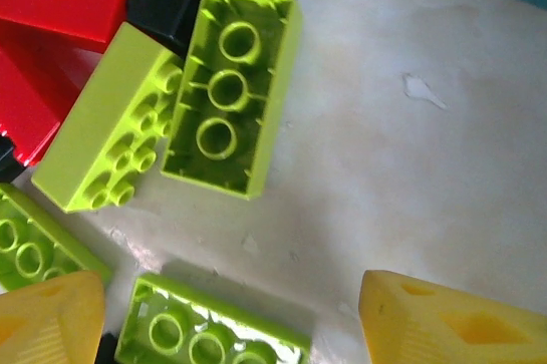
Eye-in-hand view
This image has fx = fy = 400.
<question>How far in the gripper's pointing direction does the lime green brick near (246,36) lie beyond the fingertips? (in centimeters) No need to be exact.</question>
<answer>6</answer>
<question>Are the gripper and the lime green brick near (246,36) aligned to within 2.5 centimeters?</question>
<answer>No</answer>
